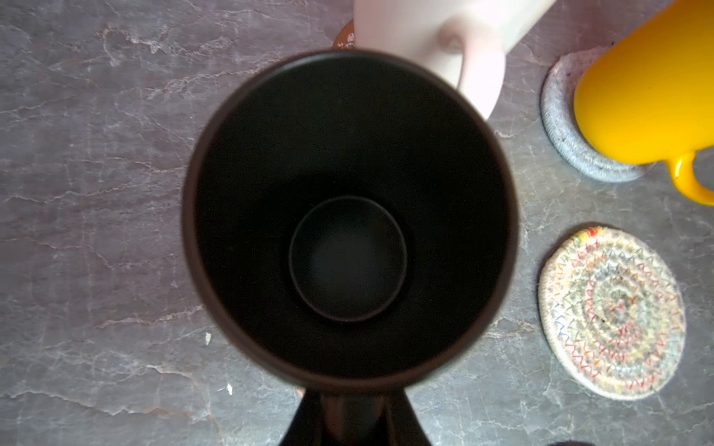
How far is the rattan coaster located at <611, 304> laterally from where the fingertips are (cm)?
Right by 18 cm.

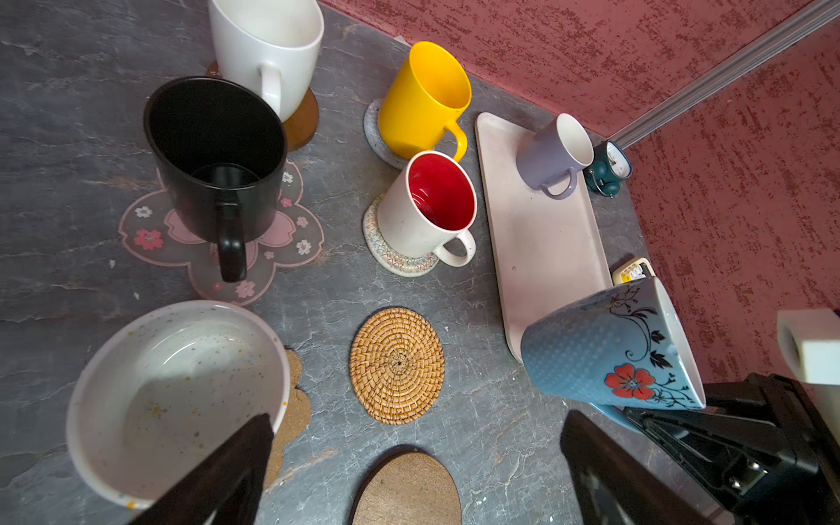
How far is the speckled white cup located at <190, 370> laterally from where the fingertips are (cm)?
Left by 17 cm.

